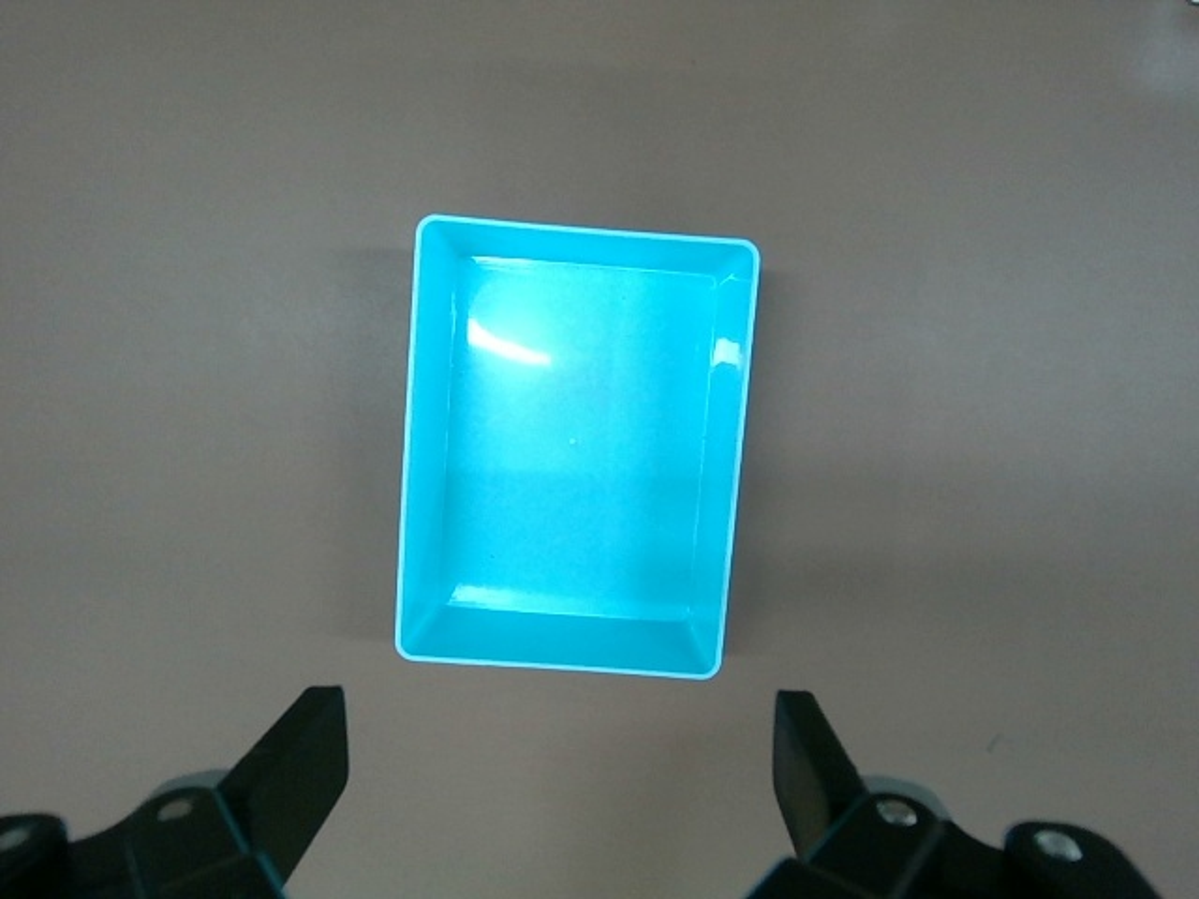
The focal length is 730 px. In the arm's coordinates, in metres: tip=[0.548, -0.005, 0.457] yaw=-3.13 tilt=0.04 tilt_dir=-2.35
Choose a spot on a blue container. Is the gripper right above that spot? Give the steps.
Blue container: at (428, 431)
Where the gripper would land: (580, 497)
Offset right in the picture ≈ -0.116 m
Offset up in the picture ≈ 0.061 m
Picture right, in the arm's axes = (cos(yaw), sin(yaw)) = (cos(-3.13), sin(-3.13)) = (-1.000, -0.012)
Picture up, in the arm's axes = (-sin(yaw), cos(yaw)) = (0.012, -1.000)
Move = offset right × picture right + offset up × picture up = -0.116 × (-1.000, -0.012) + 0.061 × (0.012, -1.000) = (0.117, -0.060) m
Target = tip + move = (0.548, -0.005) + (0.117, -0.060) = (0.665, -0.065) m
Distance to move = √(0.117² + (-0.060)²) = 0.131 m
Lined up (within 0.02 m)? 0.131 ≥ 0.02, so no
